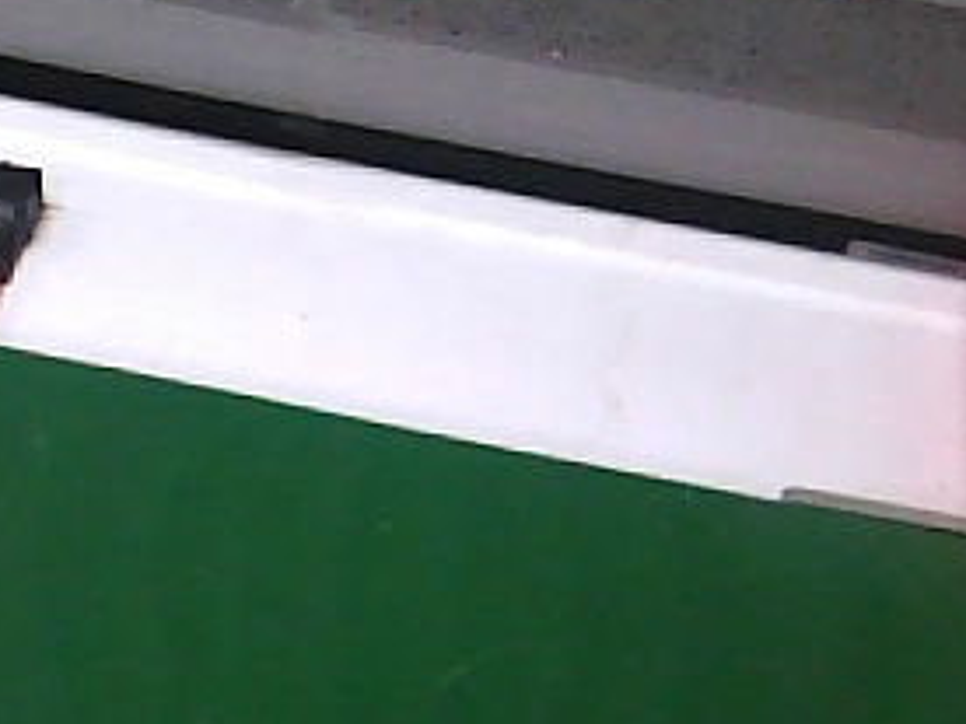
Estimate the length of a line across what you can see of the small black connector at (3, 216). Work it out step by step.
Actual size ~ 3.8 cm
Endpoints: (3, 162), (3, 285)
Size in the image = 285 - 162 = 123 px
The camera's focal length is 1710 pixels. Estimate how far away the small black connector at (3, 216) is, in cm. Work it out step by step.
Depth = focal length * actual size / size in the image = 1710 * 3.8 / 123 = 52.8 cm
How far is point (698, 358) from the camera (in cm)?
49.2
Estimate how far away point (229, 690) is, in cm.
33.7
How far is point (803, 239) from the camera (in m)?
0.525
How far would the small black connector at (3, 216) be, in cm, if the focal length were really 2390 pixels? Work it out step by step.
Depth = focal length * actual size / size in the image = 2390 * 3.8 / 123 = 73.8 cm
